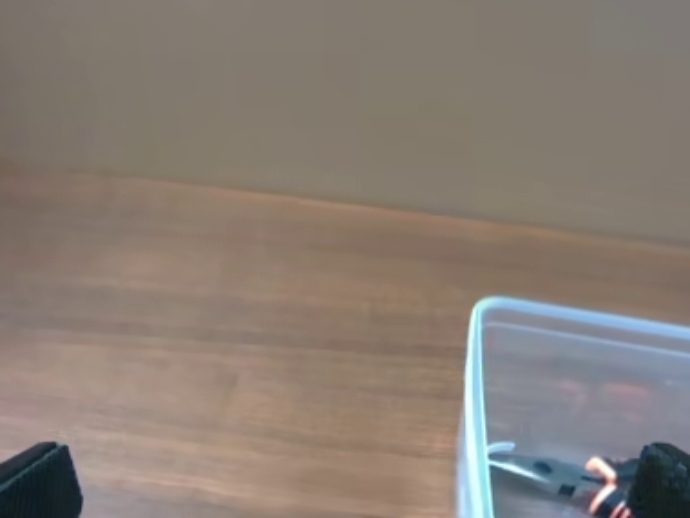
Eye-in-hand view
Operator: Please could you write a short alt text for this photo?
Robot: A clear plastic bin with a hand tool inside, on a wooden surface.
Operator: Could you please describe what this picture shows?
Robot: A clear plastic container holding a tool with orange and black handles sits on a brown wood-grain surface in front of a plain greyish-beige background, with dark gripper tips at the lower corners.
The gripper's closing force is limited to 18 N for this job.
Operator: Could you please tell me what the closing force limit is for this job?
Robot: The closing force limit is 18 N.
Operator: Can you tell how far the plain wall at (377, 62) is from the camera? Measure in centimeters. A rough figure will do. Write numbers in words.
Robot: fifty-seven centimetres
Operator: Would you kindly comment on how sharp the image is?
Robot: Soft and somewhat blurry
